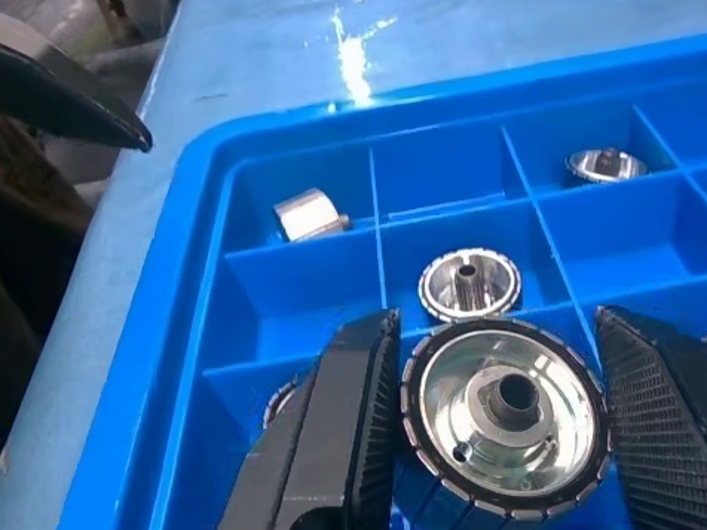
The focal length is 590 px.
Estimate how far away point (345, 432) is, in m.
0.067
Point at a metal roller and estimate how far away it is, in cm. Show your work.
Position in the image: (504, 414)
Edge pixels: (404, 432), (608, 443)
Apparent size = √((608 - 404)² + (443 - 432)²) = 204 px
True size ≈ 3.2 cm
Distance from the camera = focal length · true size / apparent size = 590 · 3.2 / 204 = 9.3 cm
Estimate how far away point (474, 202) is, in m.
0.256
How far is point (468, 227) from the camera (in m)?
0.212
